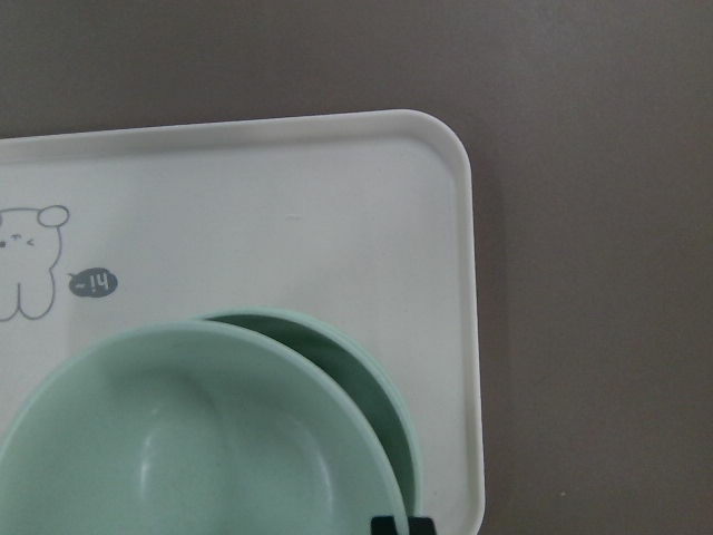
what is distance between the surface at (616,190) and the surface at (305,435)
~18.6 centimetres.
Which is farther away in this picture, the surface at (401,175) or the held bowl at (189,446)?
The surface at (401,175).
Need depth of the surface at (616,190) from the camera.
~25.0 centimetres.
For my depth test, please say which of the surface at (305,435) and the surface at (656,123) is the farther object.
The surface at (656,123).
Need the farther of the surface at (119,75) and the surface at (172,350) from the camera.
The surface at (119,75).
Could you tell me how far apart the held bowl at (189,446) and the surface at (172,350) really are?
~4.0 centimetres.
